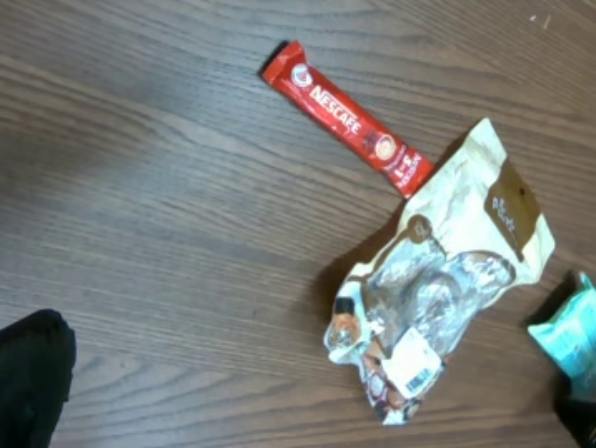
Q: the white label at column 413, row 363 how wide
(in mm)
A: 39
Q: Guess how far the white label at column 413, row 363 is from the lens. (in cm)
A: 41.7
